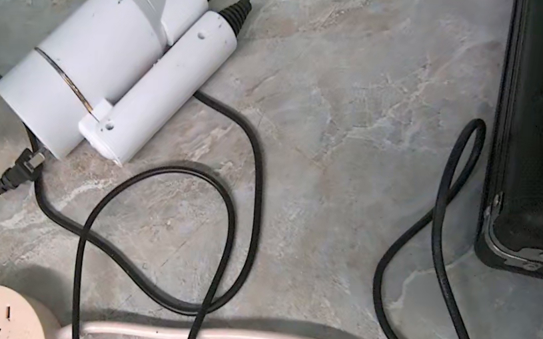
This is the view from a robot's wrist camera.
Prompt: Quick one: depth of pixel <305, 220> in centimeters? Round it. Say it as you would aloud.
Response: thirty centimetres

Prompt: For this image, determine the depth of pixel <150, 74>. Answer in centimeters. Round it. Say it as you would aloud.
Response: thirty-two centimetres

Prompt: how much further is pixel <177, 258> than pixel <516, 174> from the cam
Answer in centimeters. Round it. Say it as you would aloud.
Response: four centimetres

Prompt: What's the distance from my viewpoint to pixel <372, 154> in centimeters? Round it. Say it as you would aloud.
Response: thirty-two centimetres

Prompt: If I'm looking through this camera, how far away is pixel <301, 55> in centimeters? Round it. Say it as you would aloud.
Response: thirty-six centimetres

Prompt: camera to pixel <20, 276> distance pls
Answer in centimeters. Round it. Say it as you would aloud.
Response: twenty-nine centimetres

Prompt: Pixel <516, 174> to pixel <150, 74>, how far in centimeters? Round it. Say it as you would aloud.
Response: twenty-two centimetres

Prompt: How far is pixel <20, 276> located from pixel <372, 154> in centimeters? Round it. Say it as you would aloud.
Response: twenty-six centimetres

